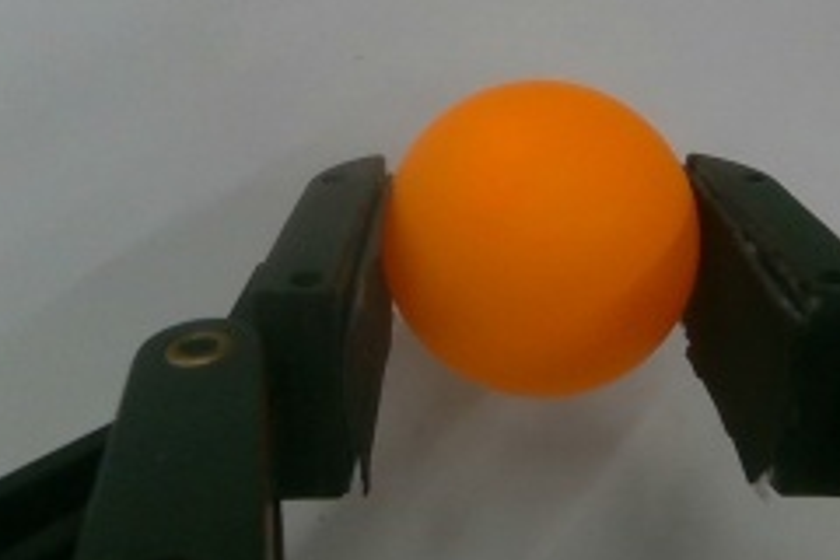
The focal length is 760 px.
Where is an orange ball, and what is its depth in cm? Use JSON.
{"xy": [540, 218], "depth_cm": 7.0}
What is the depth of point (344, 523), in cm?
11.1
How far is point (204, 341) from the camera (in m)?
0.067
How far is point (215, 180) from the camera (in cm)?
13.7
